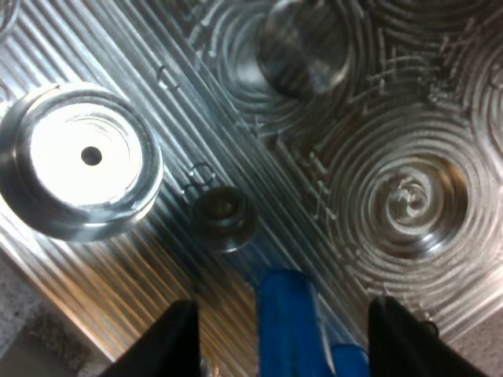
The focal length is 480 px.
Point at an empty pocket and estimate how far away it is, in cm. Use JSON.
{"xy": [408, 204], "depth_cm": 13.8}
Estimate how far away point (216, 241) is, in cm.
13.2
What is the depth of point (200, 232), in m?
0.13
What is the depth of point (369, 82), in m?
0.13
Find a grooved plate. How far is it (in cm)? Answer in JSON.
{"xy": [119, 276], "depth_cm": 13.1}
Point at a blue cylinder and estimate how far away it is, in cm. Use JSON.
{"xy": [287, 306], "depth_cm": 12.2}
